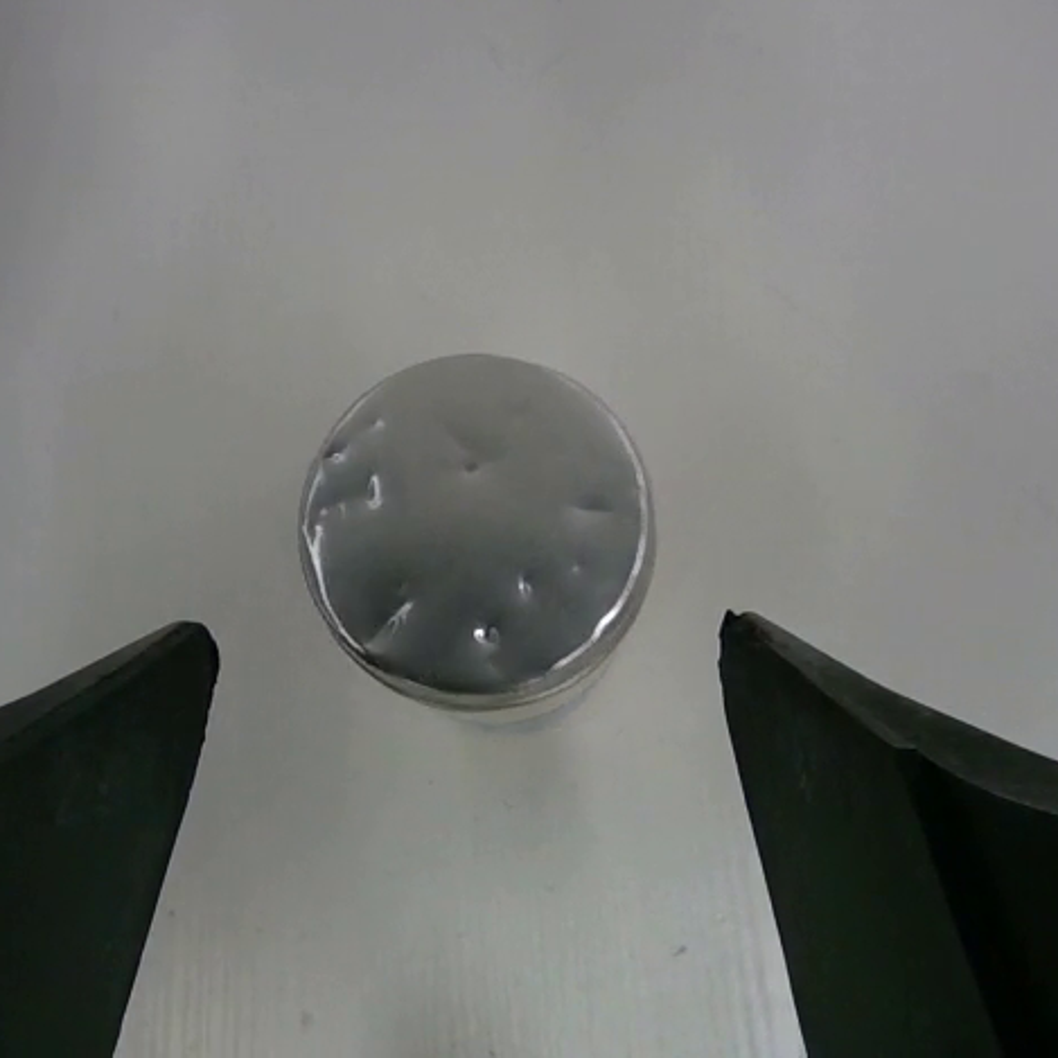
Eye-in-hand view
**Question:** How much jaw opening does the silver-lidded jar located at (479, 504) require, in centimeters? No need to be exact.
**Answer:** 5 centimeters.

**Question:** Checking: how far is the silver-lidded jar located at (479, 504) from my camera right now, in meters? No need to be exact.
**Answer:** 0.14 meters.

